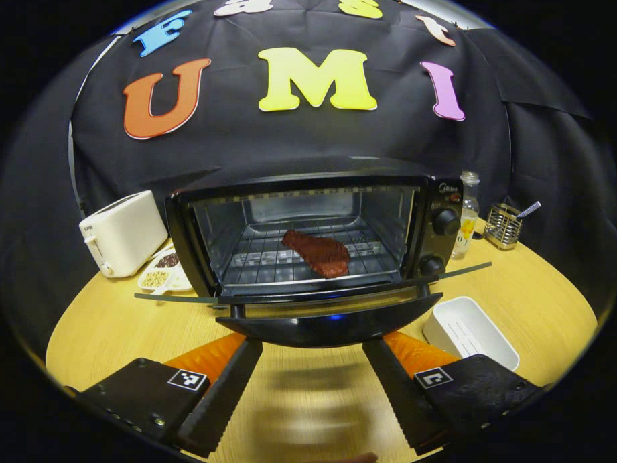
whats closer to the camera point (295, 139) or point (214, 185)
Answer in a sentence.
Answer:
Weighing point (295, 139) against point (214, 185) for camera distance, the nearer is point (214, 185).
How far back from the lens is the white tray near (470, 332)? Answer in a sentence.
Answer:
From the lens, the white tray near (470, 332) is about 18.4 centimeters away.
depth of point (415, 271)
Answer in a sentence.
Answer:
The camera sees point (415, 271) at a depth of 24.5 centimeters.
distance the white tray near (470, 332) and point (188, 163)
Answer in a sentence.
Answer:
The distance of the white tray near (470, 332) from point (188, 163) is about 69.7 centimeters.
Give the 3D distance separating point (295, 139) and point (370, 279). Answer in a sentence.
Answer:
The vector from point (295, 139) to point (370, 279) has a length of 43.1 centimeters.
What's the depth of point (256, 191) in this frame? Answer in a sentence.
Answer:
Point (256, 191) lies at roughly 18.7 centimeters from the camera.
camera to point (188, 163) distance pls
Answer in a sentence.
Answer:
In camera coordinates, point (188, 163) has a depth of 48.1 centimeters.
Tell me the distance from the viewpoint to point (370, 279). Answer in a sentence.
Answer:
Point (370, 279) is at a depth of 26.2 centimeters.
